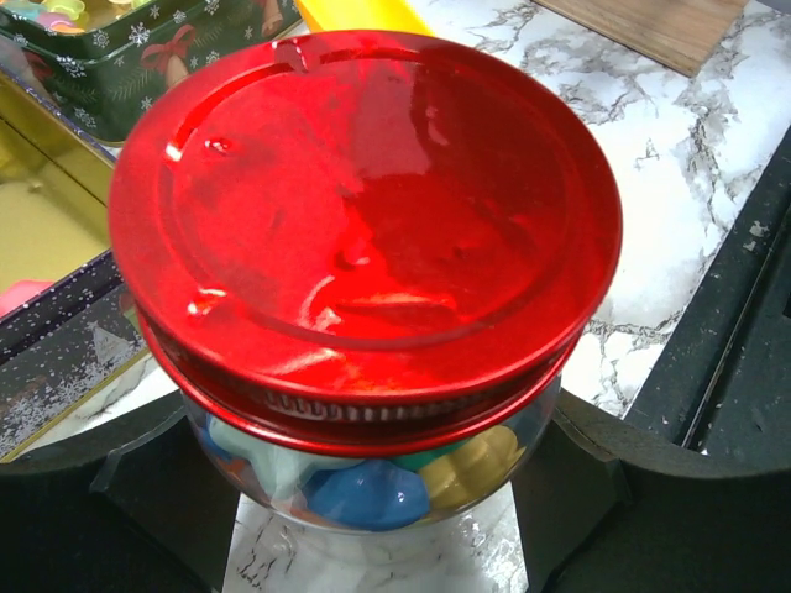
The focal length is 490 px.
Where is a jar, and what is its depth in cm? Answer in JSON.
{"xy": [366, 221], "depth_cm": 5.7}
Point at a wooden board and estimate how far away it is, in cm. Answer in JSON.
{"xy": [674, 31], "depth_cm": 35.9}
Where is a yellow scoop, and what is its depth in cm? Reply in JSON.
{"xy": [359, 19], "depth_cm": 24.6}
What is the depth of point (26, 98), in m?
0.17
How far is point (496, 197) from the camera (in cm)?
6.0
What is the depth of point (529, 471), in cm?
11.1
